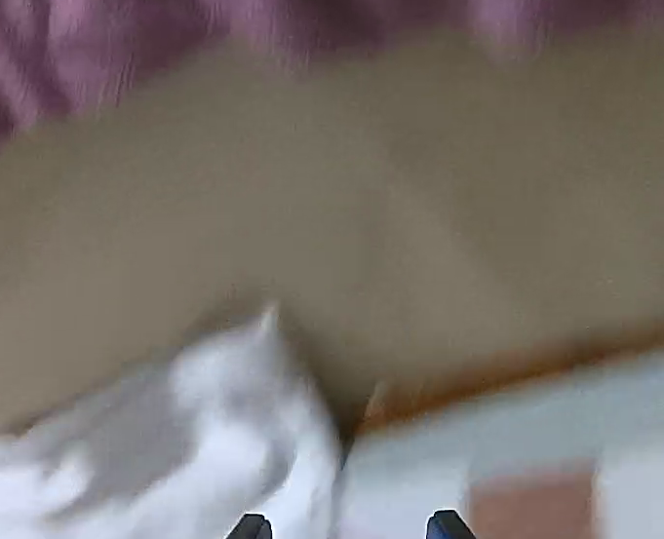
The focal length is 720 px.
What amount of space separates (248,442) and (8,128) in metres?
0.15

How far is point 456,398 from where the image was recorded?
274 millimetres

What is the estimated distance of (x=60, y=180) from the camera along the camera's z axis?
0.756 feet

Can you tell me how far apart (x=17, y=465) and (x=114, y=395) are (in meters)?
0.09

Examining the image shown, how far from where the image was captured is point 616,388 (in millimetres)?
245

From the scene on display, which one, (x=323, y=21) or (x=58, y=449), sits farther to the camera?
(x=58, y=449)

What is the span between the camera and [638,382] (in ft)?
0.80

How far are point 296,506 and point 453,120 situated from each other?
0.501 feet

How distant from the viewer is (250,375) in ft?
0.90

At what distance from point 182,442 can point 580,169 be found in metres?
0.19

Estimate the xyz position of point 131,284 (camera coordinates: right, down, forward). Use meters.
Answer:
(-0.071, 0.004, 0.259)

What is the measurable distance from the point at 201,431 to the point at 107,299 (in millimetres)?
67

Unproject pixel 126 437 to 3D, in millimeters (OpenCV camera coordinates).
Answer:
(-91, 72, 313)

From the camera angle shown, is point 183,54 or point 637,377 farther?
point 637,377

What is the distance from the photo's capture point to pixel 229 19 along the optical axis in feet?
0.57

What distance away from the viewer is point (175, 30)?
179mm

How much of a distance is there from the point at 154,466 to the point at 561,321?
0.586 ft

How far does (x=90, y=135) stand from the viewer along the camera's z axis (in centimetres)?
21.7

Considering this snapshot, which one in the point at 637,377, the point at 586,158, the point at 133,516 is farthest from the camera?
the point at 133,516

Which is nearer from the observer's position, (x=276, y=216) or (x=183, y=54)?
(x=183, y=54)

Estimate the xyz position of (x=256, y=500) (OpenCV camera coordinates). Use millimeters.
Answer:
(-29, 88, 276)

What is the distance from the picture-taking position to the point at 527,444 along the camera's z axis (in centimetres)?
24.6

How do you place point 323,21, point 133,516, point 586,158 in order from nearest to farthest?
1. point 323,21
2. point 586,158
3. point 133,516
